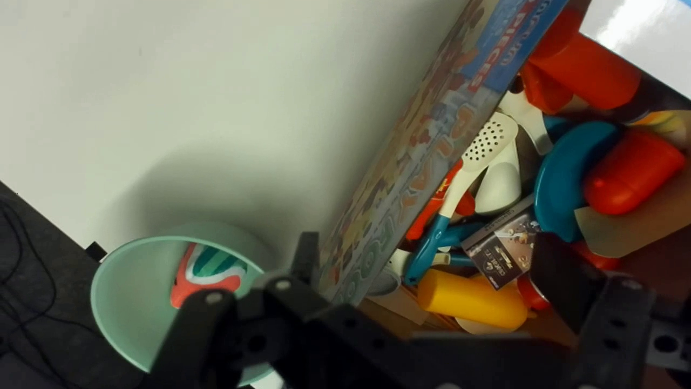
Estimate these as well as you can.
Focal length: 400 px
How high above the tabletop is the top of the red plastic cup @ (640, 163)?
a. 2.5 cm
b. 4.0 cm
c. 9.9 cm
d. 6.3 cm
d.
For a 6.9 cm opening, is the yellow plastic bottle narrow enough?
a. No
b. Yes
b.
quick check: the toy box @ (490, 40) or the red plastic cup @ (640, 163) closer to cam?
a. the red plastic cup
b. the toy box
b.
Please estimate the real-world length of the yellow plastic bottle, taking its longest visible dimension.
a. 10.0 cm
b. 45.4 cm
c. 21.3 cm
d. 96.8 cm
a.
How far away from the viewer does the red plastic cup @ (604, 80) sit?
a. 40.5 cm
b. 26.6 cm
b.
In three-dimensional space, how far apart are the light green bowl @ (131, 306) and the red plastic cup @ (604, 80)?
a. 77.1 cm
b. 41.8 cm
b.
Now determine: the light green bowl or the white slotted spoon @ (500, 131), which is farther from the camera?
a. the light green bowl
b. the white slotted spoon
a.
